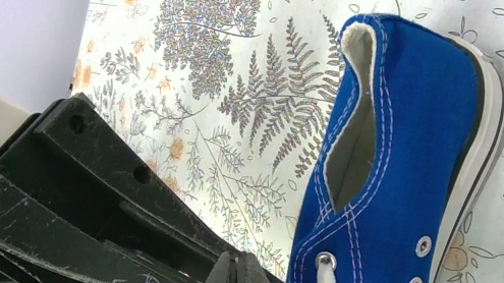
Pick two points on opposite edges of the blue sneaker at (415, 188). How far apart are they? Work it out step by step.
Physical size ≈ 6.9 cm
Opposite edges: (315, 165), (471, 201)
Size in pixels = √((471 − 315)² + (201 − 165)²) = 160 px
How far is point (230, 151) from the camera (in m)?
0.332
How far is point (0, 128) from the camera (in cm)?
17.8
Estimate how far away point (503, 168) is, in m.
0.189
